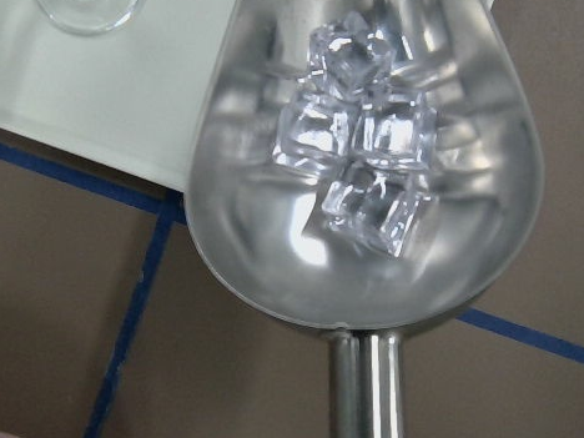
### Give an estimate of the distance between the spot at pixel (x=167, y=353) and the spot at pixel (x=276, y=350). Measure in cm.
about 6.7cm

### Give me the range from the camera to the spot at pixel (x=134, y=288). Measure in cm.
about 35.8cm

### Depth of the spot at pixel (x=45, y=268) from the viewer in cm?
about 36.2cm

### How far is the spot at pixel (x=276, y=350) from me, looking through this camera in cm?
about 35.2cm

